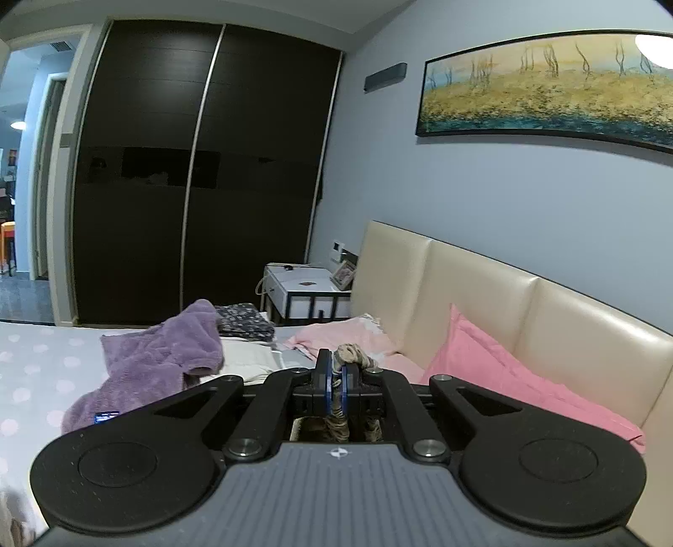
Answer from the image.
- Which is closest to the camera between point (x=569, y=390) and point (x=152, y=81)?
= point (x=569, y=390)
- point (x=345, y=106) vs point (x=501, y=331), which is further away
= point (x=345, y=106)
- Hey, which is nearer the camera, point (x=578, y=219) or point (x=316, y=227)?
= point (x=578, y=219)
- i need the depth for point (x=217, y=245)
(in meters) A rough figure will do. Leave out the unit.
= 2.1
- Compute the norm of the vector from point (x=345, y=106) to point (x=217, y=245). (in meters) A rough figure will do. Leave out the unit.
= 1.4
- Please determine how far apart point (x=578, y=219) and point (x=152, y=81) are. (in meters) A rough figure will do. Leave out the unit.
= 2.5
